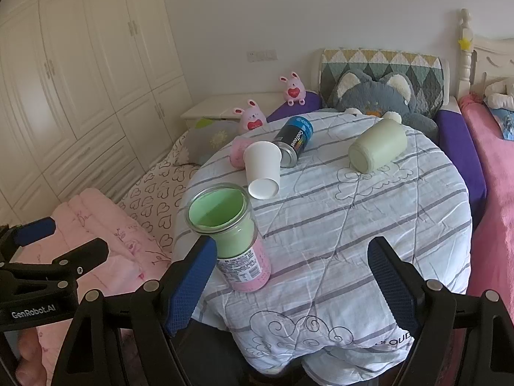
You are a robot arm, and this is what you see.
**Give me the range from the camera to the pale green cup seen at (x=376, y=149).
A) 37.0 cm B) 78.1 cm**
A

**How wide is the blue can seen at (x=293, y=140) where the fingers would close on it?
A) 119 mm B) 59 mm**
B

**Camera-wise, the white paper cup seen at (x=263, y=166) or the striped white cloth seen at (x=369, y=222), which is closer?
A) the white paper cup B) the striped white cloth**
B

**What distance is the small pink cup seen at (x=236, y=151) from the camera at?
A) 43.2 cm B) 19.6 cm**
A

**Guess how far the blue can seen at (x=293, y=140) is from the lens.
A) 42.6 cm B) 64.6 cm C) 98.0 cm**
A

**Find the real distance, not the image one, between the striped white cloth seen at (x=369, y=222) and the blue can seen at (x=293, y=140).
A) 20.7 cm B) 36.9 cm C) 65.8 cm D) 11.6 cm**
A

